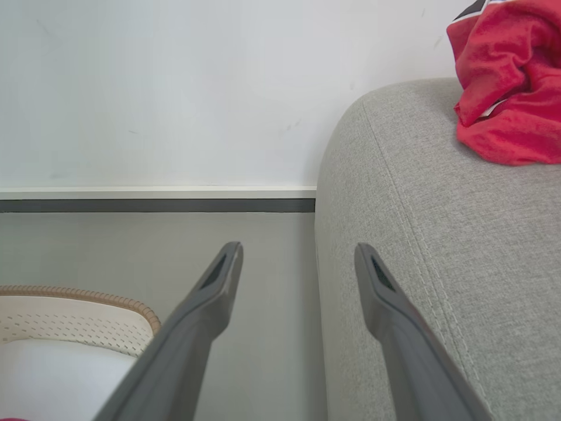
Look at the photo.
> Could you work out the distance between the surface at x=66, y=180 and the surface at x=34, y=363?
approx. 0.388 metres
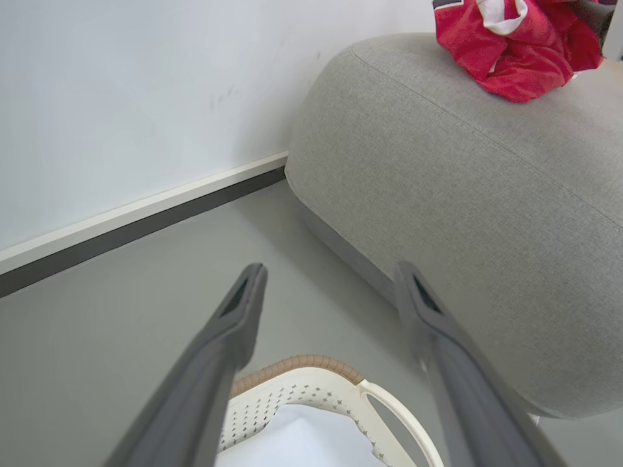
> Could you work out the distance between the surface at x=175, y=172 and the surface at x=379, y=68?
approx. 0.334 metres
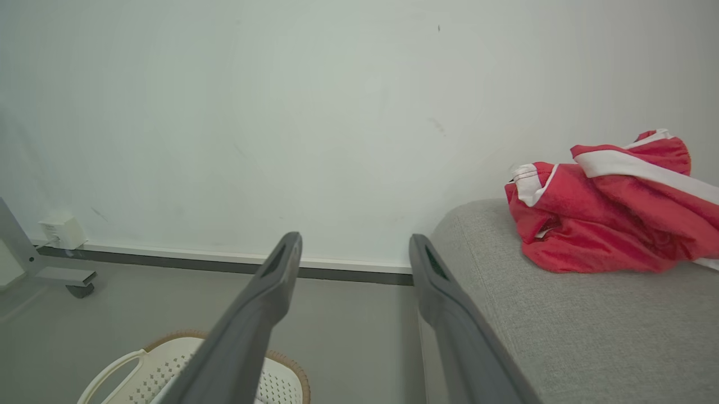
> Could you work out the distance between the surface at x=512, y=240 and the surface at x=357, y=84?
approx. 0.389 metres
